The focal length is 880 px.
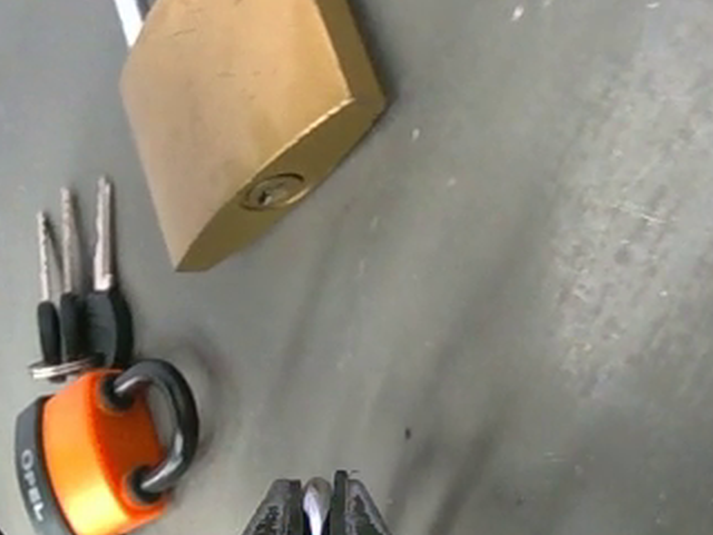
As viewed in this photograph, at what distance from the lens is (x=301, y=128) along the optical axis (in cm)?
16.1

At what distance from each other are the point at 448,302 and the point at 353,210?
1.17 inches

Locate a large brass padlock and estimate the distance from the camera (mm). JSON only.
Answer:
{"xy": [248, 72], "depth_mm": 170}

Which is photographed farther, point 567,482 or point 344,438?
point 344,438

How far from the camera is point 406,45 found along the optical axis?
0.536 ft

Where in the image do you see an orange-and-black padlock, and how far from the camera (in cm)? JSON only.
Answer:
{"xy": [99, 455], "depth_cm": 21.9}

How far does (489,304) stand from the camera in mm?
152

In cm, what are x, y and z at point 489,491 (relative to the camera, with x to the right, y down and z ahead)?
(2.4, 4.0, 15.3)

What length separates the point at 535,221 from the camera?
144mm

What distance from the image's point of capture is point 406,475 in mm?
167

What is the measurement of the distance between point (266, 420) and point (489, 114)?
0.088 m

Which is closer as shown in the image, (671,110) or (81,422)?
(671,110)

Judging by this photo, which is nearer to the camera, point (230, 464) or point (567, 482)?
point (567, 482)

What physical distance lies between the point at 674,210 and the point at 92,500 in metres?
0.164

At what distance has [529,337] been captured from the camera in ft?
0.478

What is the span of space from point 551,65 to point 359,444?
0.267 feet

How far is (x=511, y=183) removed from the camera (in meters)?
0.148

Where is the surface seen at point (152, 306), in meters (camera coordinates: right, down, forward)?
(-0.054, 0.011, 0.232)

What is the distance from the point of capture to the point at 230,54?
17.4 cm
